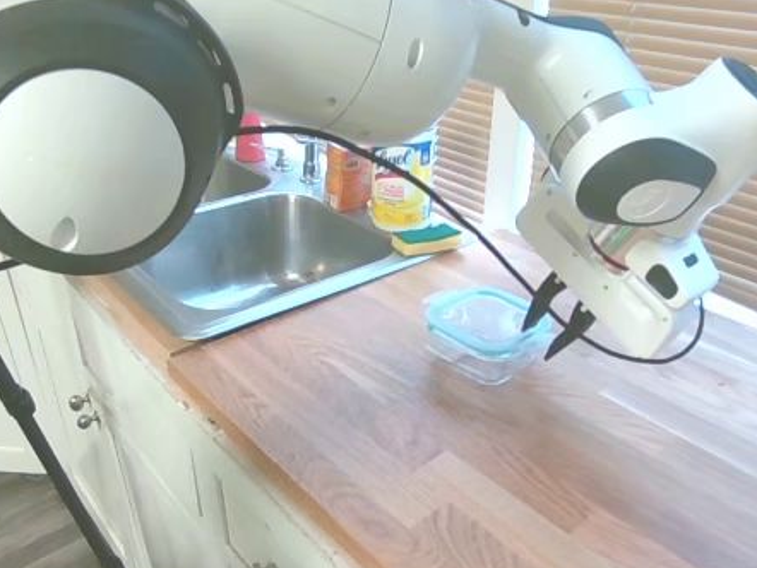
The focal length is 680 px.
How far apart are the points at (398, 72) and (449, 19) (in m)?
0.041
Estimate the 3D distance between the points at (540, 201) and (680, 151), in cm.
20.9
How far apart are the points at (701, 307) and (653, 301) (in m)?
0.045
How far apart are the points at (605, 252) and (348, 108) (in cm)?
35.4
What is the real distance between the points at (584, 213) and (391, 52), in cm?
24.1
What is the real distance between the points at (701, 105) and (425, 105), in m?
0.241
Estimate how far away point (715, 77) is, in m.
0.489
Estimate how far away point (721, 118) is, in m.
0.484
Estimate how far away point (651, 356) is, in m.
0.629
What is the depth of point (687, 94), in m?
0.486
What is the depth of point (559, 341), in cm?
72.4
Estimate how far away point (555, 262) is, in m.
0.687
